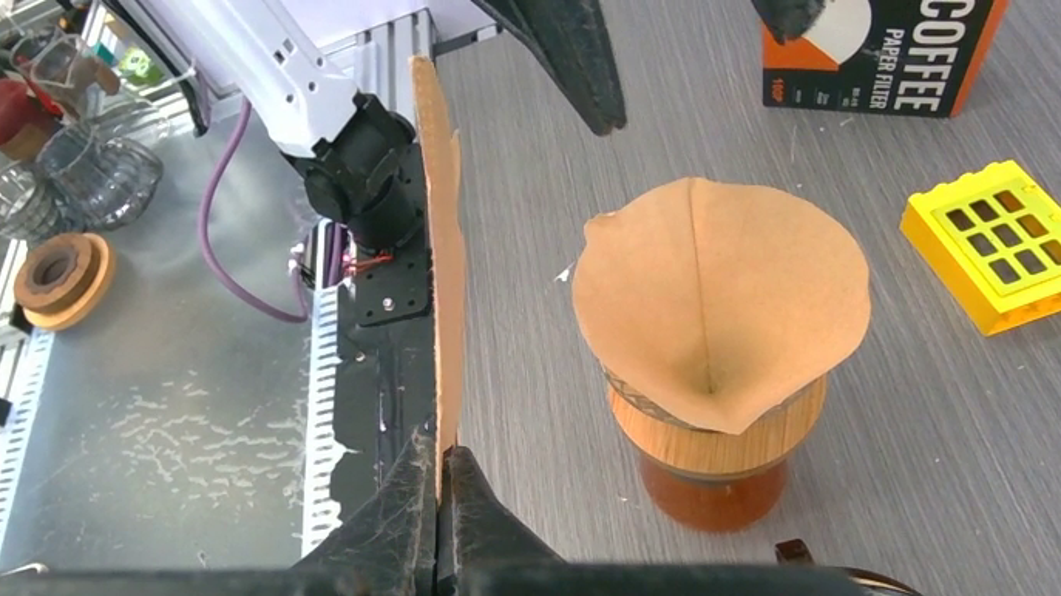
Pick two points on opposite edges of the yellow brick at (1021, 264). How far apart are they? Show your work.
True size ≈ 10.1 cm
Edge pixels: (955, 181), (1059, 311)
Size in the image = √((1059 − 955)² + (311 − 181)²) = 166 px
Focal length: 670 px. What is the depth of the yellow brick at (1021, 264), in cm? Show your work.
Depth = focal length × true size / size in the image = 670 × 10.1 / 166 = 40.8 cm
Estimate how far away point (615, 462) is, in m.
0.467
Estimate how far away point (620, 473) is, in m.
0.463
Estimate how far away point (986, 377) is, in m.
0.407
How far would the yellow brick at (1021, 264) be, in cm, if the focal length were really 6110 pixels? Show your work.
Depth = focal length × true size / size in the image = 6110 × 10.1 / 166 = 371.8 cm
